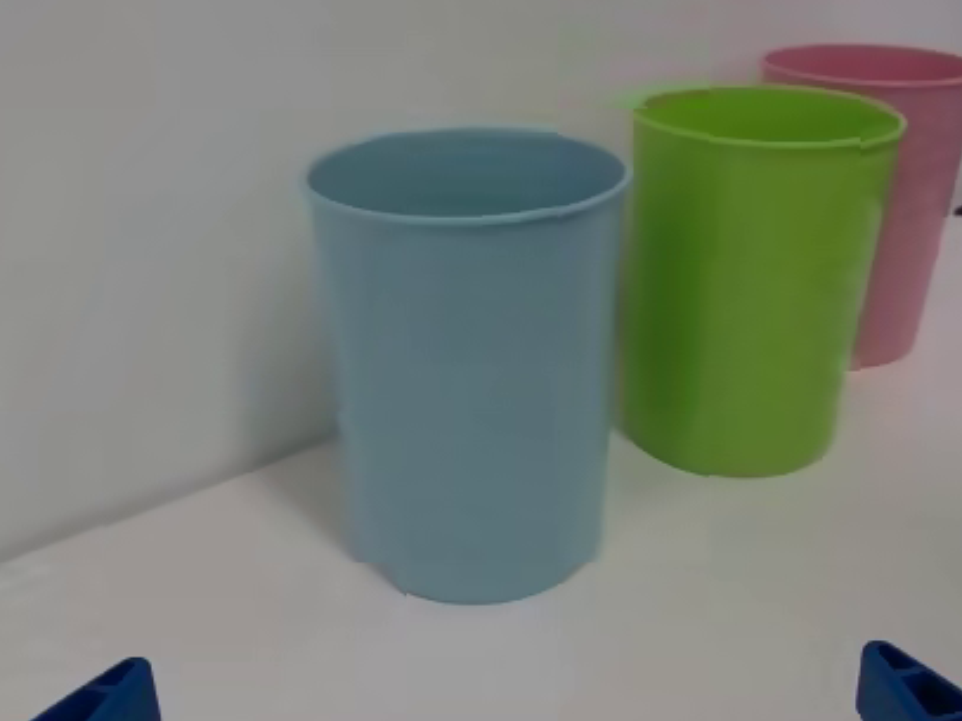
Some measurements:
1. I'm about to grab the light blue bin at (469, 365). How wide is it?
Roughly 14.1 centimetres
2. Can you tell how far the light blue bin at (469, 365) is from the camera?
Roughly 43.1 centimetres
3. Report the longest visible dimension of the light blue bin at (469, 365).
Roughly 26.7 centimetres
